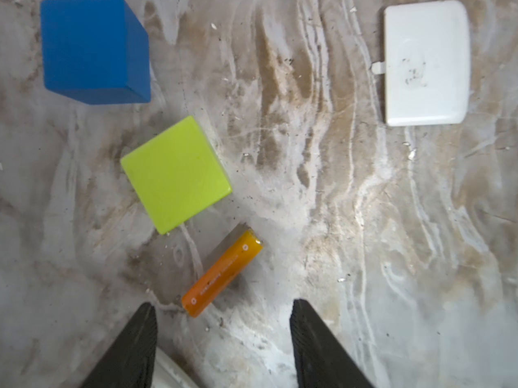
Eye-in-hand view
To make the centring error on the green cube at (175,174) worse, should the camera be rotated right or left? right
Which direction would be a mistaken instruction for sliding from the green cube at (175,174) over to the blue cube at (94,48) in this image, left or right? right
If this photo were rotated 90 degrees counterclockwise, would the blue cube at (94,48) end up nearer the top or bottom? bottom
